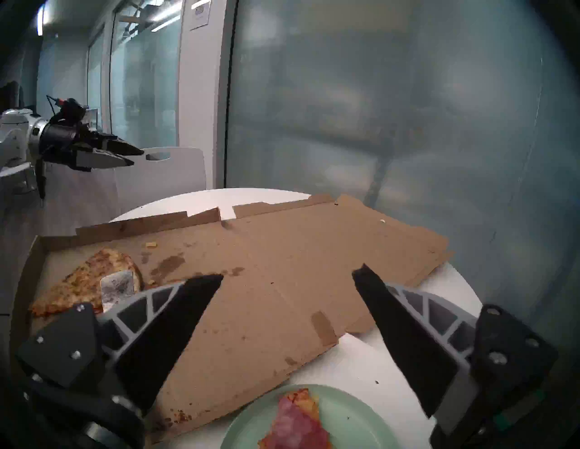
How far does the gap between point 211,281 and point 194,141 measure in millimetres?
1537

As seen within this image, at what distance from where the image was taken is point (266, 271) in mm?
433

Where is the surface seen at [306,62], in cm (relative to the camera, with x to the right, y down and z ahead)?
(8.3, -66.4, 86.6)

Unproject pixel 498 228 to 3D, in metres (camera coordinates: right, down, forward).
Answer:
(0.669, 0.027, 0.589)

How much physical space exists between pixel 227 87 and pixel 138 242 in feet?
3.484

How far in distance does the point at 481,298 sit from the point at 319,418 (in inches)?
32.33

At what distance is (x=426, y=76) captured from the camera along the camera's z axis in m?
0.620

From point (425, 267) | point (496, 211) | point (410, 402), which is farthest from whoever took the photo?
point (496, 211)

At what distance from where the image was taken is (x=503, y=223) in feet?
1.883

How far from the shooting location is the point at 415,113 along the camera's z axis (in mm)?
680

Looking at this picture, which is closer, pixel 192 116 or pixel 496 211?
pixel 496 211

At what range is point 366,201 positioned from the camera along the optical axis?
887mm

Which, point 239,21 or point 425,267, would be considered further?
point 239,21

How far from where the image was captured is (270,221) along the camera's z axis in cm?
62.4

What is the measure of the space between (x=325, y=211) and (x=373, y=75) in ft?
1.711

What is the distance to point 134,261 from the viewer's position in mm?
399

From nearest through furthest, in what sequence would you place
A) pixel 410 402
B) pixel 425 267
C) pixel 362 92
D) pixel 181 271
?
pixel 410 402, pixel 181 271, pixel 425 267, pixel 362 92

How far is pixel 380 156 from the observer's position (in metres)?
0.802

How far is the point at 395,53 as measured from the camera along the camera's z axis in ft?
2.149

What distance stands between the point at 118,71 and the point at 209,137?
8.388ft

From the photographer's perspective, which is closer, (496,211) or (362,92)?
(496,211)

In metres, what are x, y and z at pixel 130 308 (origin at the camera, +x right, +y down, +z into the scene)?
(-0.055, 0.031, 0.070)

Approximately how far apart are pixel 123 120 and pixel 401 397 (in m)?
3.684
